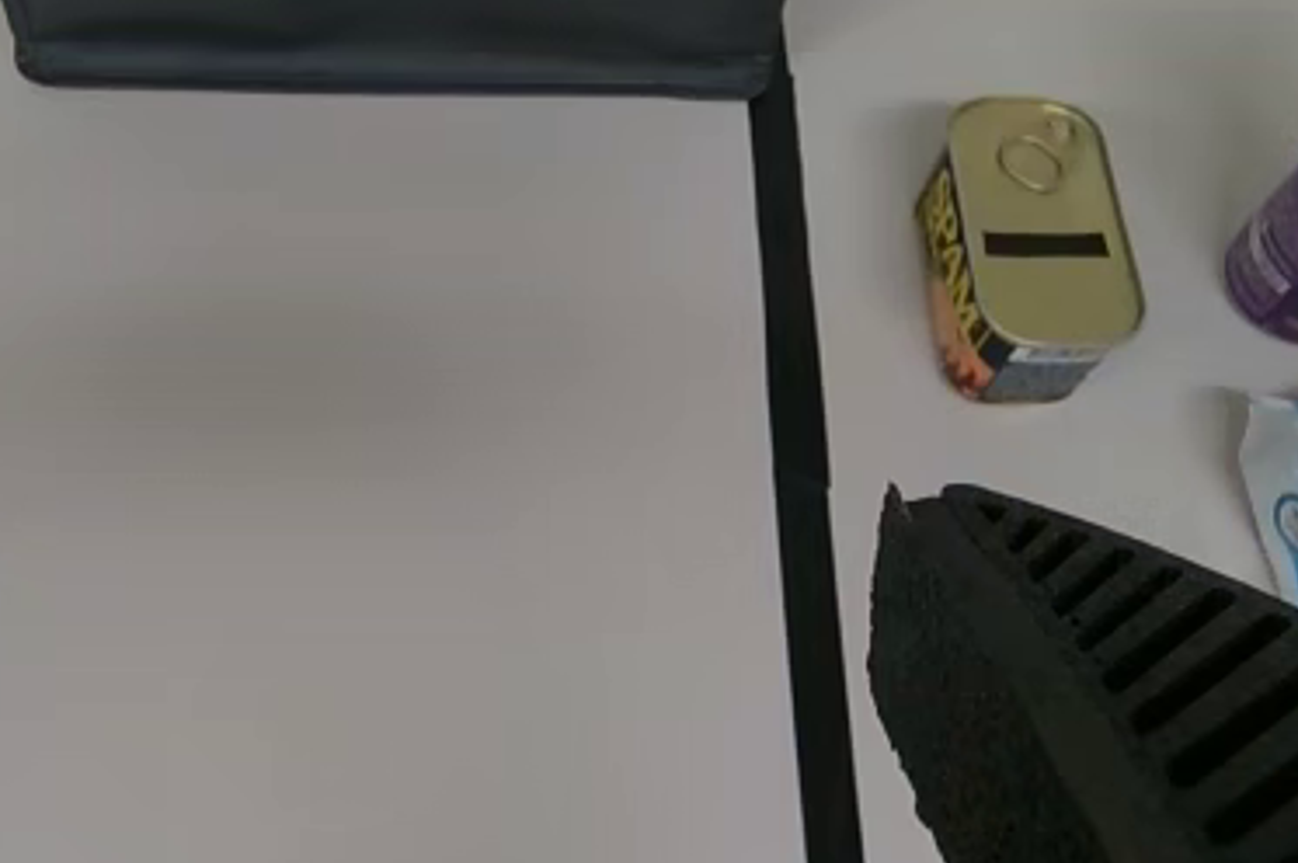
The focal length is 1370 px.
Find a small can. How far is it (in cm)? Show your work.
Location: (1031, 266)
Edge pixels: (994, 97), (1054, 397)
Apparent span = √((1054 − 994)² + (397 − 97)²) = 306 px
Actual span ≈ 10.9 cm
Depth = focal length × actual span / apparent span = 1370 × 10.9 / 306 = 48.8 cm
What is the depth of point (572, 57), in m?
0.532
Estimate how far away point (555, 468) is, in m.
0.474
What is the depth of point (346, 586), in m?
0.455
